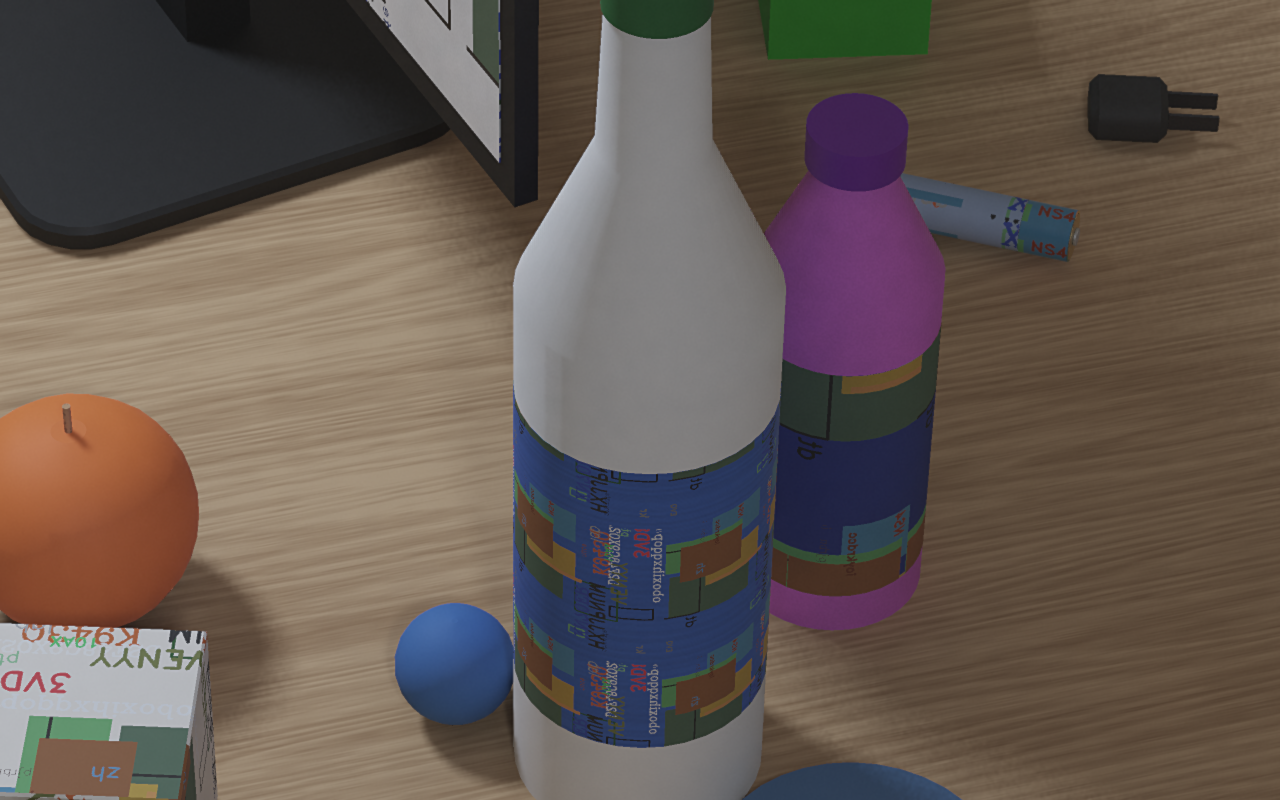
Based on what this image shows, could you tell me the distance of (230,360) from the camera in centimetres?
150.2

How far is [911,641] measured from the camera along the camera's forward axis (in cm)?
140.9

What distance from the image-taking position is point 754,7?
5.420 feet

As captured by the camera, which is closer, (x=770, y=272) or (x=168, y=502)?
(x=770, y=272)

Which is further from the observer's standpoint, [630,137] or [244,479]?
[244,479]

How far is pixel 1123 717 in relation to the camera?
54.56 inches

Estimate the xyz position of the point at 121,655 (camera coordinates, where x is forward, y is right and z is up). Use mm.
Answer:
(1297, -150, -74)

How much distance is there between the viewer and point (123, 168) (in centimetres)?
156.0

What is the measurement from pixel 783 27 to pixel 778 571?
0.943 feet

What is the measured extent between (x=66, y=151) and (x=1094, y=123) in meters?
0.36

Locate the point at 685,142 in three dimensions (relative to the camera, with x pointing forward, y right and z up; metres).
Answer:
(1.197, 0.012, 0.069)

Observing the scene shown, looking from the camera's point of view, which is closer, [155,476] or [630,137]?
[630,137]

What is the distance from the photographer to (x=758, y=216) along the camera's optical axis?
1.56 m

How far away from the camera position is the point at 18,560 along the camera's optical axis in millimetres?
1361

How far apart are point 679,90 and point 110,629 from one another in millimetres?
252

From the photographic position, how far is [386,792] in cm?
135.7

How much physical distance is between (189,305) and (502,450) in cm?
12.9
